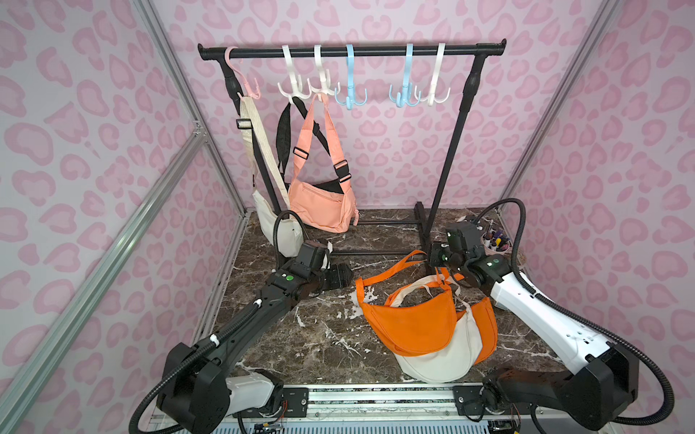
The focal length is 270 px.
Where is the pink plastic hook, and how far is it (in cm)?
(257, 95), 65.8 cm
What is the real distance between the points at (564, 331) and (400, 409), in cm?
49.1
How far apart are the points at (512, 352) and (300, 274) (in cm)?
69.9
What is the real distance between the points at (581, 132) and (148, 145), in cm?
125.7
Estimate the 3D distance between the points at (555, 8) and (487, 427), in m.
1.13
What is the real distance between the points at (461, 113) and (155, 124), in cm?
83.5
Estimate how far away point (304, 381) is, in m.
0.79
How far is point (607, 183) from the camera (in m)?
0.75
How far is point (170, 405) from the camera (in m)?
0.42
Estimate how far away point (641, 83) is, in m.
0.65
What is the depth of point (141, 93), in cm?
71.0
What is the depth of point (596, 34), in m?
0.74
